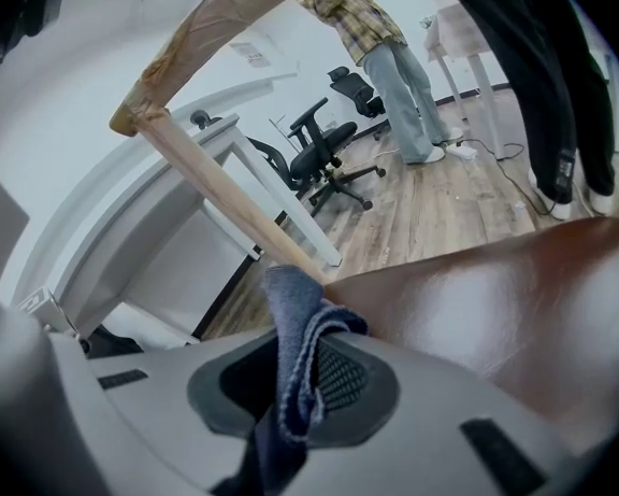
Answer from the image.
(1) Quick one: depth of the wooden spindle @ [233, 207]?
Solution: Around 11.8 centimeters.
(2) how far away is the cloth @ [296, 335] from the camera in this shot
Solution: Around 8.4 centimeters.
(3) how far away is the white desk @ [277, 197] from the camera in this shot
Solution: Around 57.9 centimeters.
(4) Would you say the spot at [212, 242] is behind the spot at [178, 280], depth-wise, from the camera's view?
Solution: Yes.
(5) From where this photo was taken, how far away is the spot at [329, 341]?
Solution: Around 8.2 centimeters.
(6) Depth to the spot at [224, 232], please.
Solution: Around 130.1 centimeters.
(7) Tell me the distance from the viewpoint to the spot at [278, 360].
Solution: Around 8.2 centimeters.
(8) Give me the depth of the spot at [190, 245].
Solution: Around 111.0 centimeters.
